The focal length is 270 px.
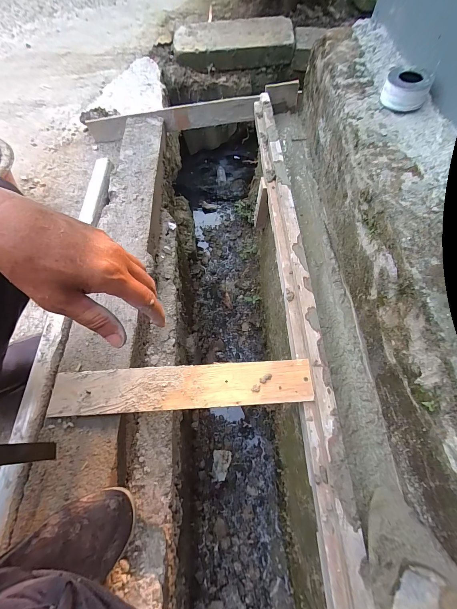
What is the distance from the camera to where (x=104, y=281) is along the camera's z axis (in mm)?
224

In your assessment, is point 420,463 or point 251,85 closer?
point 420,463

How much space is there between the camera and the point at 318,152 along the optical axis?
763 mm

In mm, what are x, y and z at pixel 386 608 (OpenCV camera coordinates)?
(158, 304, 270)

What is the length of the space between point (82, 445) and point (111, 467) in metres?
0.065

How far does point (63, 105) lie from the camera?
107.2 centimetres

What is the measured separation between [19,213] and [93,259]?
56mm

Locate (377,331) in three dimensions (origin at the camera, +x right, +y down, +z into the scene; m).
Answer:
(0.258, 0.048, 0.470)

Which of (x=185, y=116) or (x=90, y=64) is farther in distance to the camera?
(x=90, y=64)

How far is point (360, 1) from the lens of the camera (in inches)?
64.98

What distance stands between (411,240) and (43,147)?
117.0 cm

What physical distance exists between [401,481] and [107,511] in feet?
1.439

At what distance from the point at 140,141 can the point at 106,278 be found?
815 mm

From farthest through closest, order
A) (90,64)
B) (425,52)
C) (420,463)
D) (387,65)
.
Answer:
(90,64) > (425,52) > (387,65) > (420,463)

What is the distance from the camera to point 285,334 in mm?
764

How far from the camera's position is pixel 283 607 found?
713 mm

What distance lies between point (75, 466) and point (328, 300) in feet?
1.824

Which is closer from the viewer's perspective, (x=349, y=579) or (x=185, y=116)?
(x=349, y=579)

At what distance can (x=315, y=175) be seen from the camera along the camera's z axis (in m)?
0.770

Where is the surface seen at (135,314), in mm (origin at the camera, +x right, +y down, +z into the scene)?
(-200, 21, 585)

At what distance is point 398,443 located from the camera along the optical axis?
0.420 metres

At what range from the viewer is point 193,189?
157.0 centimetres

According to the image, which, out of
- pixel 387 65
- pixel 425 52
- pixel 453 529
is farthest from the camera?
pixel 425 52
